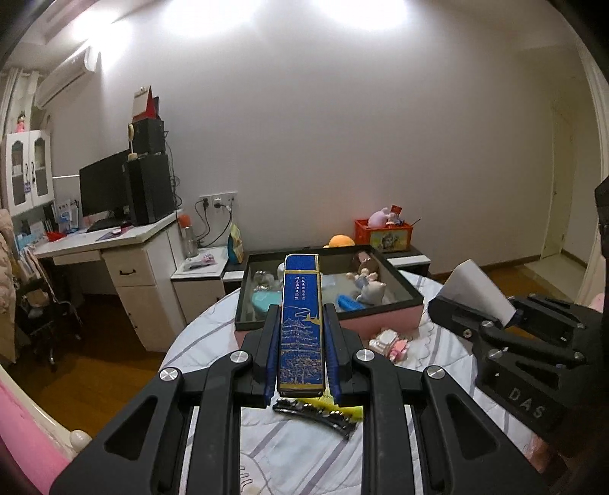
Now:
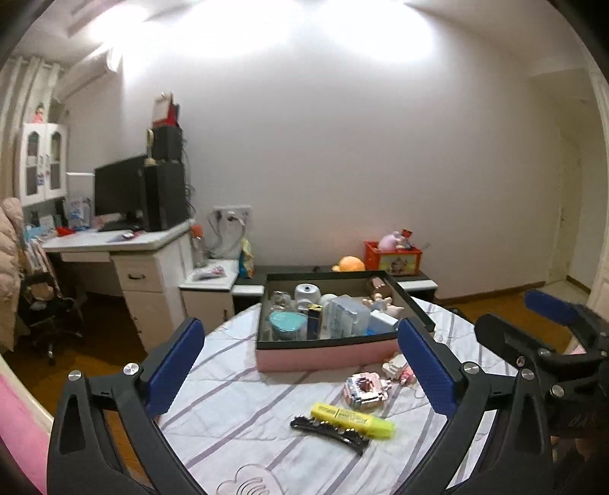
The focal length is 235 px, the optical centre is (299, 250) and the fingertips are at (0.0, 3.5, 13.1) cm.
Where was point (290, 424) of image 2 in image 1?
[273, 408]
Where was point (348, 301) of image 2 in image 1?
[331, 277]
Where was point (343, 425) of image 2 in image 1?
[327, 408]
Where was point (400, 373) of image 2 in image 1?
[388, 350]
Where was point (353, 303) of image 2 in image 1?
[335, 279]
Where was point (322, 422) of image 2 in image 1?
[306, 405]
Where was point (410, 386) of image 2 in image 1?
[400, 363]
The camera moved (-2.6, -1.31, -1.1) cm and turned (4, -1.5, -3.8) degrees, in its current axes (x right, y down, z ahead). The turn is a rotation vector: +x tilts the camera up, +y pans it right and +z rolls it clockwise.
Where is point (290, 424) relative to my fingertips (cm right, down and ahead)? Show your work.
Match in image 1: (273, 408)
Lens distortion: too large to triangulate
Depth by eye ≈ 21.6 cm
Right of the camera ≈ -1.0 cm
Down from the camera ≈ 20.0 cm
Offset = (right, down, depth) - fingertips = (-1.0, 20.0, 21.6) - (0.0, 3.5, 13.1) = (-1.0, 16.5, 8.5) cm
Between the fingers? no
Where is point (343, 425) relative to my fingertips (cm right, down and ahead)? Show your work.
Match in image 1: (327, 408)
Lens distortion: too large to triangulate
Depth by eye ≈ 21.2 cm
Right of the camera ≈ 5.1 cm
Down from the camera ≈ 20.2 cm
Offset = (right, down, depth) - fingertips = (5.1, 20.2, 21.2) - (0.0, 3.5, 13.1) = (5.1, 16.7, 8.1) cm
Between the fingers? no
